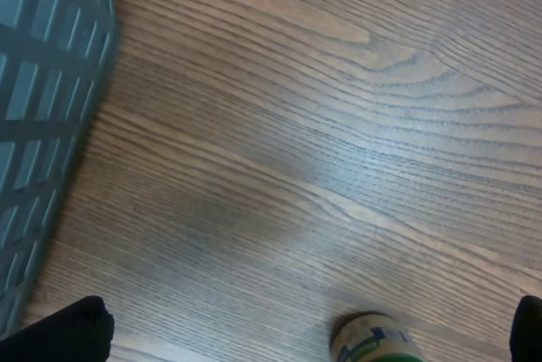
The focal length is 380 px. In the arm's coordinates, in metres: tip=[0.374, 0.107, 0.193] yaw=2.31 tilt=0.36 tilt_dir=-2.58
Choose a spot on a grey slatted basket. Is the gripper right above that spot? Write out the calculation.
Grey slatted basket: at (19, 30)
Going straight down, the gripper lands at: (275, 203)
Gap right in the picture ≈ -0.103 m
Gap up in the picture ≈ 0.087 m
Picture right, in the arm's axes = (cos(yaw), sin(yaw)) = (cos(2.31), sin(2.31)) = (-0.674, 0.739)
Picture up, in the arm's axes = (-sin(yaw), cos(yaw)) = (-0.739, -0.674)
Move = gap right × picture right + gap up × picture up = -0.103 × (-0.674, 0.739) + 0.087 × (-0.739, -0.674) = (0.005, -0.135) m
Target = tip + move = (0.374, 0.107) + (0.005, -0.135) = (0.379, -0.028) m
Length of the move = √(0.005² + (-0.135)²) = 0.135 m
Lined up (within 0.02 m)? 0.135 ≥ 0.02, so no
